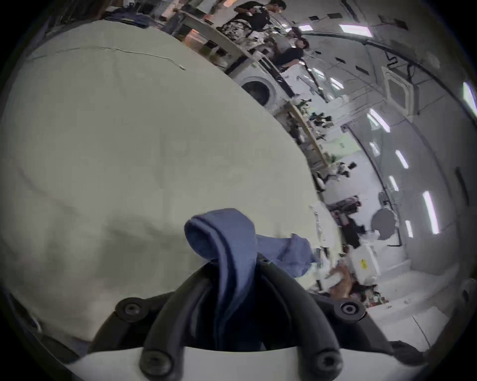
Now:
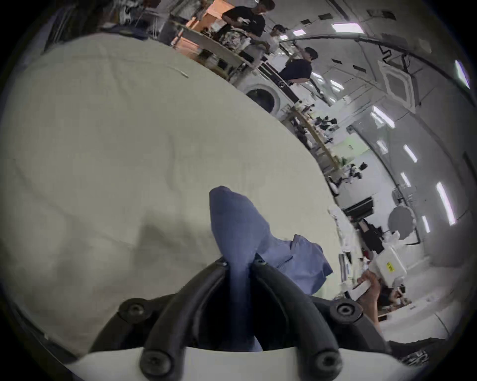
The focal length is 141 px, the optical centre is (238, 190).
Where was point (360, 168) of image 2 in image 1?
[349, 167]
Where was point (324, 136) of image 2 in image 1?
[317, 132]
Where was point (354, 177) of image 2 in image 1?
[342, 175]
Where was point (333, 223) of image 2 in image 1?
[313, 218]
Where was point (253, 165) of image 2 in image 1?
[239, 162]
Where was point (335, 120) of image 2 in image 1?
[329, 118]
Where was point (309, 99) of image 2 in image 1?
[307, 94]
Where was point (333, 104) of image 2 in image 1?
[331, 101]
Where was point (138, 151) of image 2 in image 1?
[128, 150]
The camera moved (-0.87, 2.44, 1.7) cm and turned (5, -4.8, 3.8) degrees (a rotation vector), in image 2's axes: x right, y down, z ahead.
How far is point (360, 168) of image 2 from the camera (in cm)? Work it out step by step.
Match in image 1: (349, 167)
Lens distortion: too large to triangulate
Estimated depth ≈ 306.7 cm
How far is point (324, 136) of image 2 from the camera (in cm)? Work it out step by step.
Match in image 1: (317, 132)
Lens distortion: too large to triangulate
Estimated depth ≈ 379.8 cm
